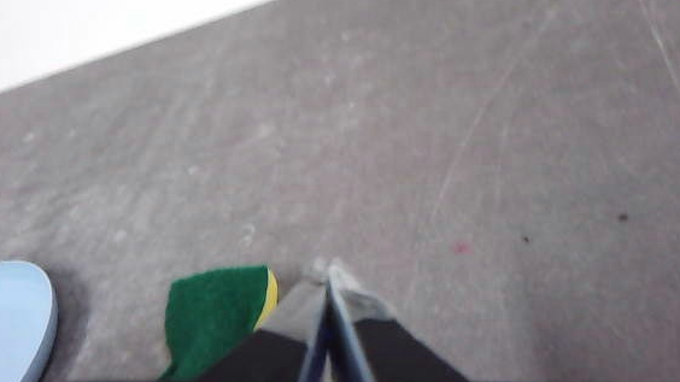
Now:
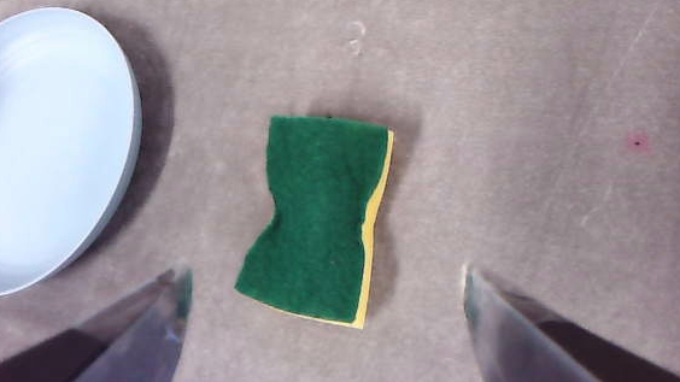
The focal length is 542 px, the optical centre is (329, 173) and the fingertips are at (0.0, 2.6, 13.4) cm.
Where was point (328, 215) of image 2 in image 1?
[217, 339]
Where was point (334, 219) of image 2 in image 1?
[223, 341]
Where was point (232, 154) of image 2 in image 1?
[137, 344]
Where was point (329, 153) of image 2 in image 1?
[218, 292]
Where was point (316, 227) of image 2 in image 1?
[206, 350]
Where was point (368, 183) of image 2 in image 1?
[253, 308]
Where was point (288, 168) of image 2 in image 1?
[184, 314]
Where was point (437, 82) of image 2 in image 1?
[310, 247]
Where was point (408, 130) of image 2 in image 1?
[290, 283]
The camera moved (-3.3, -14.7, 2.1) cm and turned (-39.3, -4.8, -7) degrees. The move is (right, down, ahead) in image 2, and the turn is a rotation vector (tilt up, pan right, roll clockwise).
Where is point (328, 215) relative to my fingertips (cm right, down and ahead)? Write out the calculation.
Same point in image 1: (217, 339)
Lens distortion: small
With the camera's turn undone = (217, 339) rotated by (39.3, 4.8, 7) degrees = (266, -61)
Shift in y = -61 - 215 = -276 px
Pixels from centre = -61 - 173 = -234 px
Depth = (focal length · move down - pixels from centre · move ahead) / shift = (542 · (-14.7) - (-234) · 2.1) / (-276) = (-7967.4 - (-491.4)) / (-276) = -7476 / (-276) = 27.1 cm
Right of the camera = (x - centre x) · depth / focal length = (328 - 329) · 27.1 / 542 = -0.1 cm
Down from the camera = (y - centre y) · depth / focal length = (215 - 173) · 27.1 / 542 = 2.1 cm
From the fingertips = (right, down, depth) - fingertips = (-0.1, 2.1, 27.1) - (0.0, 2.6, 13.4) = (-0.1, -0.5, 13.7) cm
Between the fingers? no
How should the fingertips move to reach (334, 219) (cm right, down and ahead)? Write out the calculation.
Same point in image 1: (223, 341)
Lens distortion: small
With the camera's turn undone = (223, 341) rotated by (39.3, 4.8, 7) degrees = (272, -58)
Shift in y = -58 - 219 = -277 px
Pixels from centre = -58 - 173 = -231 px
Depth = (focal length · move down - pixels from centre · move ahead) / shift = (542 · (-14.7) - (-231) · 2.1) / (-277) = (-7967.4 - (-485.1)) / (-277) = -7482.3 / (-277) = 27.0 cm
Right of the camera = (x - centre x) · depth / focal length = (334 - 329) · 27.0 / 542 = 0.2 cm
Down from the camera = (y - centre y) · depth / focal length = (219 - 173) · 27.0 / 542 = 2.3 cm
From the fingertips = (right, down, depth) - fingertips = (0.2, 2.3, 27.0) - (0.0, 2.6, 13.4) = (0.2, -0.3, 13.6) cm
Between the fingers? no
